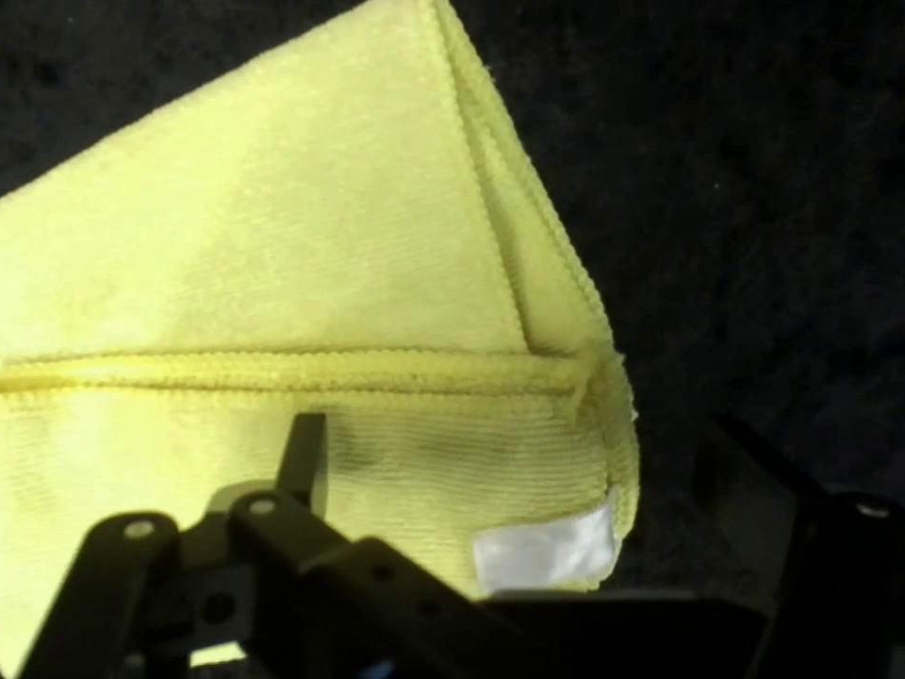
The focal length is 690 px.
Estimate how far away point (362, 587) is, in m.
0.09
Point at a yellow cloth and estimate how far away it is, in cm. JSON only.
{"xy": [294, 253], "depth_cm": 15.9}
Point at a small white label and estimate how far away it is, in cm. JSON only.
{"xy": [542, 554], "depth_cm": 17.0}
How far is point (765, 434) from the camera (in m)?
0.19
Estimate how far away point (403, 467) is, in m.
0.17
